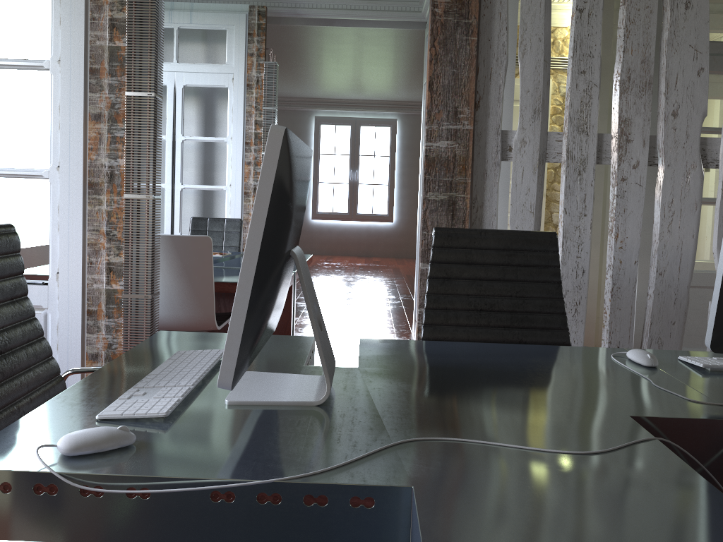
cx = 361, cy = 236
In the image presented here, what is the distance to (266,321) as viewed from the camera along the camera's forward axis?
1.07 m

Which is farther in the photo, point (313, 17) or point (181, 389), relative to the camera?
point (313, 17)

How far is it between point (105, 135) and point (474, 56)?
1.46 m

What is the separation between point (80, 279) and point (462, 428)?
1.97 m

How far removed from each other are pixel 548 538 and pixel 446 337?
4.31 ft

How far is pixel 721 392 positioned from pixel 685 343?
2993 millimetres

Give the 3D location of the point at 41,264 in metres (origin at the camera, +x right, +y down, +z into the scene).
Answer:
(-1.30, 0.11, 2.53)

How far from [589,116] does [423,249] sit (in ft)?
2.66

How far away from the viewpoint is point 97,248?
2.49 meters

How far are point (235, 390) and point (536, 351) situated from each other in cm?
82

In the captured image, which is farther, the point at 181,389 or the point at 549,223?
the point at 549,223

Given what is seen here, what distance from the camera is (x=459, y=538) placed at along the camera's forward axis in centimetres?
70

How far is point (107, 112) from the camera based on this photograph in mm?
2456

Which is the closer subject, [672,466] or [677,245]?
[672,466]

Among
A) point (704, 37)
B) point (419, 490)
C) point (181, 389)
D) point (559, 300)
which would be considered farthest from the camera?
point (704, 37)

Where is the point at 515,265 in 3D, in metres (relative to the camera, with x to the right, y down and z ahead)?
(0.51, 0.10, 2.08)

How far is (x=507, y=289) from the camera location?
207 centimetres

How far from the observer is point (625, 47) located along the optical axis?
2.37m

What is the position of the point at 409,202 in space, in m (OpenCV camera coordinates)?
(0.93, -0.66, 12.14)

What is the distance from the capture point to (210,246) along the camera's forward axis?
2.85m

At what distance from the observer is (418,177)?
12.1m

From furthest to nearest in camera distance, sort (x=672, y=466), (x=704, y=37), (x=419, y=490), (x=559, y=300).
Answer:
(x=704, y=37) → (x=559, y=300) → (x=672, y=466) → (x=419, y=490)

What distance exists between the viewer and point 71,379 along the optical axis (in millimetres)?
2531
